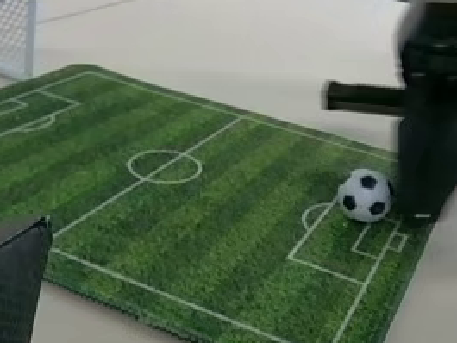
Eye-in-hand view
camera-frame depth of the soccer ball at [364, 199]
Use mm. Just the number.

280

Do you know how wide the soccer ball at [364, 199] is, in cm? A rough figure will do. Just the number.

2

